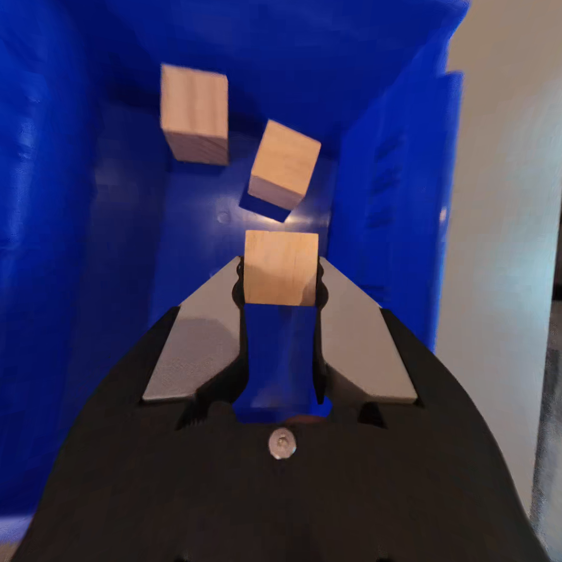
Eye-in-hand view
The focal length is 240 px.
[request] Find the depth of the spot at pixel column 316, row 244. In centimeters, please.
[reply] Approx. 12.3 cm
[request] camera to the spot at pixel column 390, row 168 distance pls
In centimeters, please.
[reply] Approx. 14.4 cm
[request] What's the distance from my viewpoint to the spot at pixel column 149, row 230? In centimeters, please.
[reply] Approx. 17.6 cm
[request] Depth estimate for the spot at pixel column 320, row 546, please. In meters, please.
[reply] Approx. 0.038 m
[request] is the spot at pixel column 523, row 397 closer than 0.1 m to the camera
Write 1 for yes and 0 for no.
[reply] 0
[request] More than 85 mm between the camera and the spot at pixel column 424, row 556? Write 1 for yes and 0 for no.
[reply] 0
